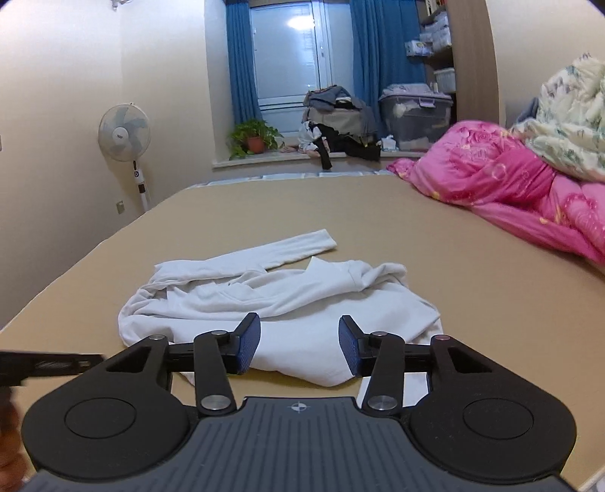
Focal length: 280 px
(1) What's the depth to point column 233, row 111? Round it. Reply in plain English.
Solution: About 2.4 m.
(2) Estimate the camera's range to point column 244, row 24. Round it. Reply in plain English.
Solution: I'd say 2.1 m.
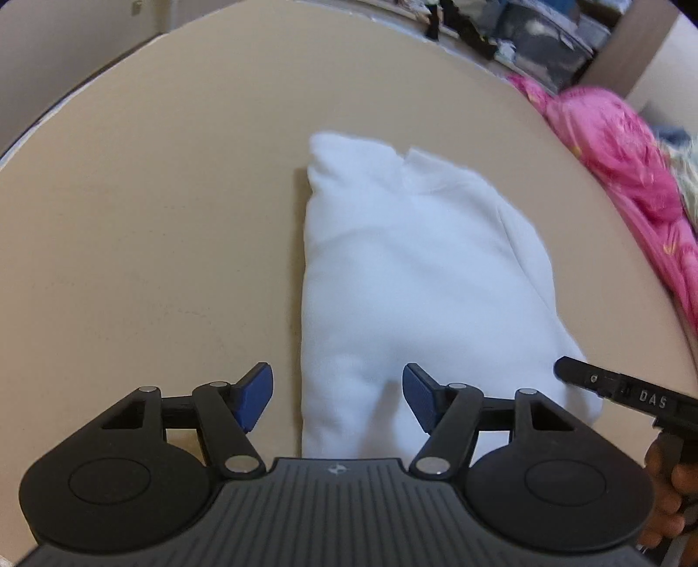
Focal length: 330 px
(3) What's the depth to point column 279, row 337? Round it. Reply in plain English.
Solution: About 0.2 m.
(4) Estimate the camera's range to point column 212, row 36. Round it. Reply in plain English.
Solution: I'd say 0.5 m.
